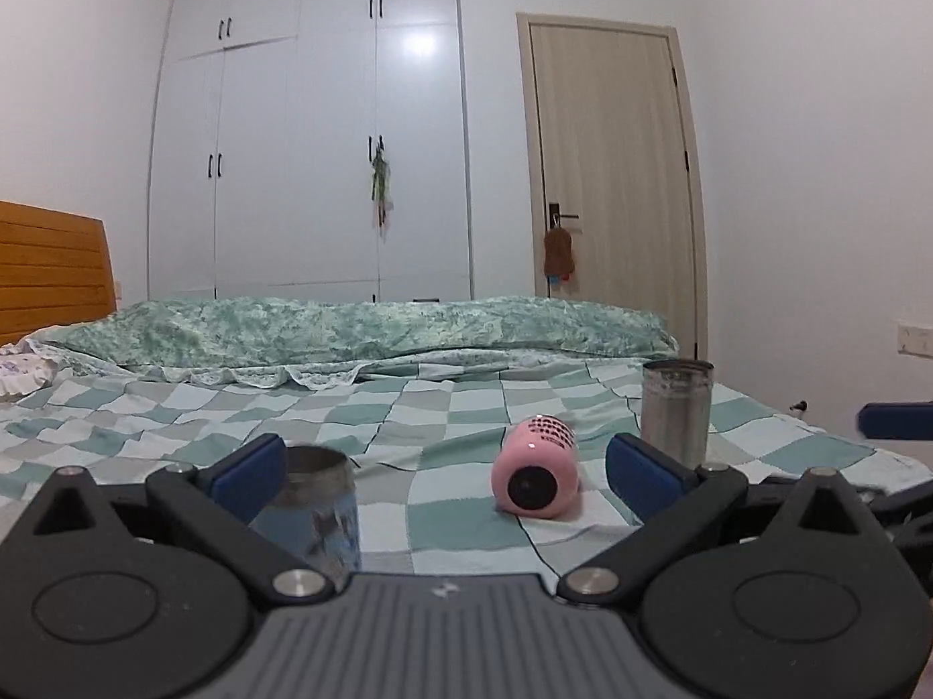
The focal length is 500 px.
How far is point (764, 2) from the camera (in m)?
1.507
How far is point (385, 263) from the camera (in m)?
2.323
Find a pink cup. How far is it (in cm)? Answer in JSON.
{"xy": [534, 473], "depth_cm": 42.7}
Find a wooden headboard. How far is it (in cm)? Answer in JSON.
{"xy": [31, 285], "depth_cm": 135.1}
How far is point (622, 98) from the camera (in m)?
2.291
